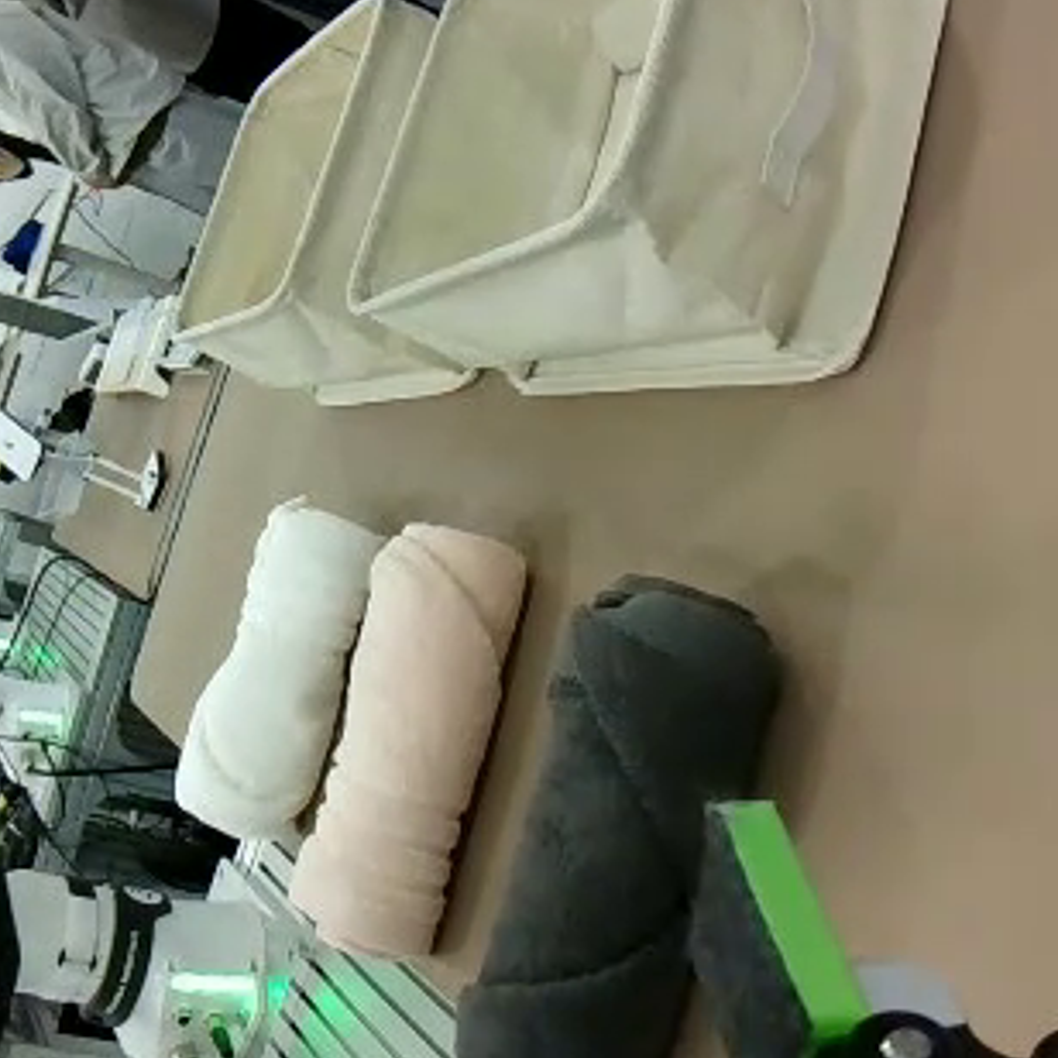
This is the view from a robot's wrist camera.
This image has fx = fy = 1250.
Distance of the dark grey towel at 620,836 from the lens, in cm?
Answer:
42 centimetres.
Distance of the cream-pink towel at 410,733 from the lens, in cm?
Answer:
59 centimetres.
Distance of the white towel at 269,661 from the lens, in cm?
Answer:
76 centimetres.
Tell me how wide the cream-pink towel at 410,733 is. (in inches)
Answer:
3 inches.
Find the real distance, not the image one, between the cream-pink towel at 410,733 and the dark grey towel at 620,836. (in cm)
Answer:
19 centimetres.
